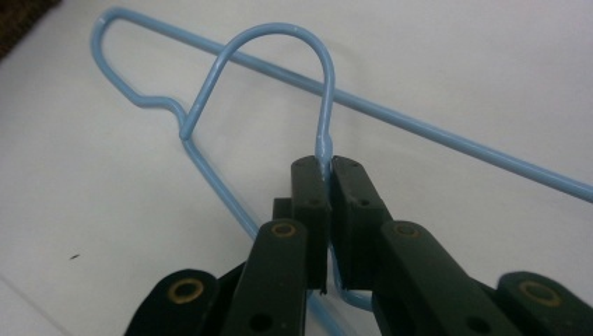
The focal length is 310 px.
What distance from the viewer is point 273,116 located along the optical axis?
0.447ft

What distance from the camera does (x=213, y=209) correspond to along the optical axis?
0.423 feet

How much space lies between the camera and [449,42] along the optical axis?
0.137 m

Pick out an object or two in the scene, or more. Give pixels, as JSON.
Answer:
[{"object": "hanger hook", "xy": [279, 30]}]

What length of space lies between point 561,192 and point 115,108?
0.196 meters

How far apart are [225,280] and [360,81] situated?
10.5 centimetres

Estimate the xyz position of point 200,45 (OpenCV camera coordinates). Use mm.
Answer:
(-46, -59, 147)

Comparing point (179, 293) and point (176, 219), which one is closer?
point (179, 293)

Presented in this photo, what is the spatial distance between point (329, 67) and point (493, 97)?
0.233 ft

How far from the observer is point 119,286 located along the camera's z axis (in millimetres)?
125

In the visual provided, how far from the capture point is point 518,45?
0.134m

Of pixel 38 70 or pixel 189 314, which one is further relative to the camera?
pixel 38 70

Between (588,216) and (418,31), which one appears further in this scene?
(418,31)

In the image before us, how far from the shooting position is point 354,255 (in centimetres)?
7.5

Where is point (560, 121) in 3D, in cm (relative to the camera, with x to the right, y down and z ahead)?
(10.9, -1.9, 12.4)

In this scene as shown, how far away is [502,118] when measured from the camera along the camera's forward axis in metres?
0.127

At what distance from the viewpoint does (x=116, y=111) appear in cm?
14.4

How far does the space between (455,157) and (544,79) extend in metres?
0.053
